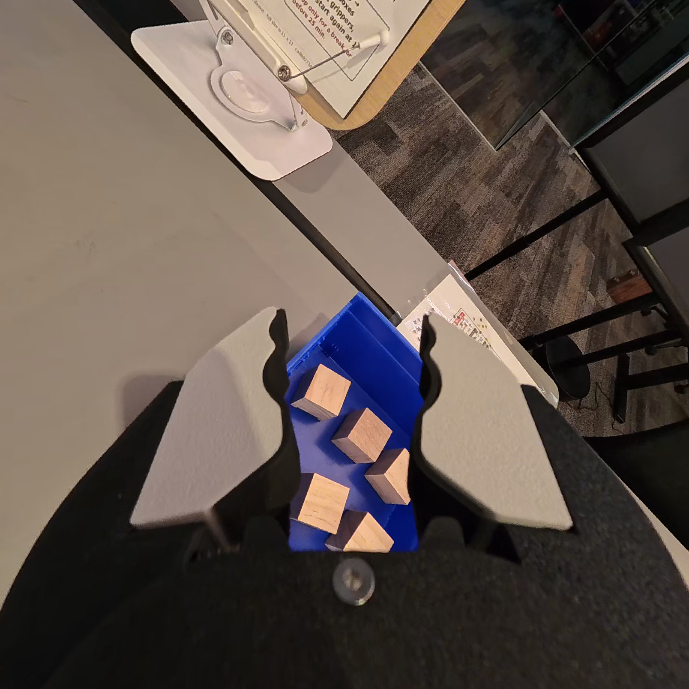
Is the spot at x=392, y=378 at a shallower depth than the spot at x=675, y=120?
1. Yes
2. No
1
What's the extra depth of the spot at x=559, y=150 beyond the spot at x=227, y=456?
1. 556.6 in
2. 1220.4 in
3. 115.8 in
4. 253.9 in
3
Given 19 in, is the spot at x=340, y=59 nearer the camera than that?
1. No
2. Yes
2
Which is closest to the camera between the spot at x=480, y=535 and the spot at x=348, y=166?
1. the spot at x=348, y=166
2. the spot at x=480, y=535
2
How far are the spot at x=559, y=150 and the spot at x=480, y=535 from each other?
1. 231.4 in
2. 515.7 in
3. 345.4 in
4. 155.0 in
4
